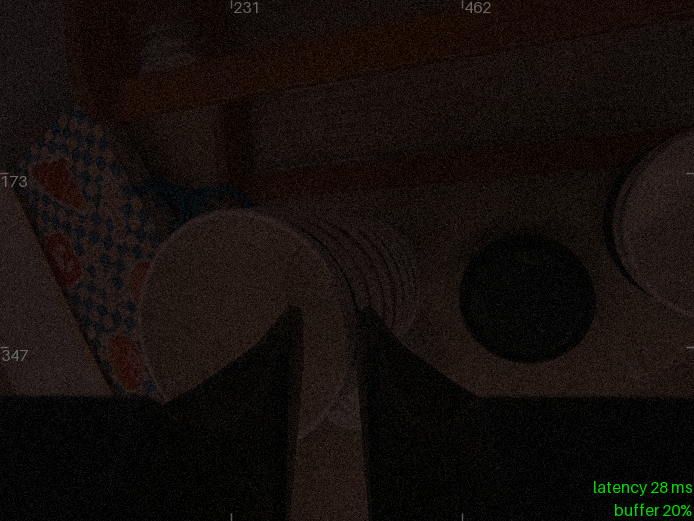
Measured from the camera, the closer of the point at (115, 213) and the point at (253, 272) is the point at (253, 272).
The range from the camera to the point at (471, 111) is 34.8 centimetres.
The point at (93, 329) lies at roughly 42.9 centimetres from the camera.
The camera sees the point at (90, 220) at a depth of 41.0 centimetres.
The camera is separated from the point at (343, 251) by 18.1 centimetres.
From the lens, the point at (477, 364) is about 36.9 centimetres away.
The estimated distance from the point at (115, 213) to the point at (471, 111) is 30.4 centimetres.
